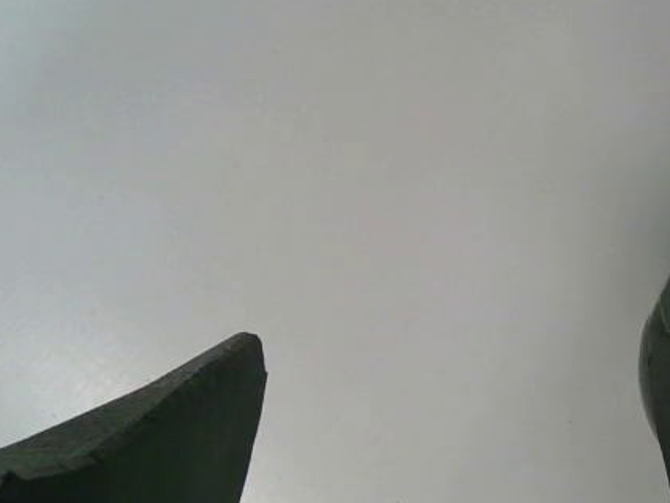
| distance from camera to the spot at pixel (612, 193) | 33.9 centimetres. |
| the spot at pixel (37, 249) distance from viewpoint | 41.5 centimetres. |
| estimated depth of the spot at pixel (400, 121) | 37.7 centimetres. |
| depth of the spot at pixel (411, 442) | 33.8 centimetres. |
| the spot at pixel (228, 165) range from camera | 39.7 centimetres. |
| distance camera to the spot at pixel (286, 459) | 35.2 centimetres. |
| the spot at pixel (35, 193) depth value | 42.3 centimetres. |
